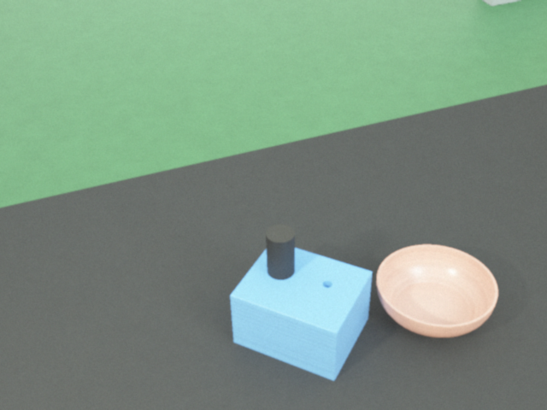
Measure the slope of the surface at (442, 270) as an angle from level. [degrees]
49
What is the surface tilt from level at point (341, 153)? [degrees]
0
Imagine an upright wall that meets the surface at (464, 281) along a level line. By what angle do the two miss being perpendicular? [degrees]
48
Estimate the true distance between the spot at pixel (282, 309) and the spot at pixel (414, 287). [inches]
5
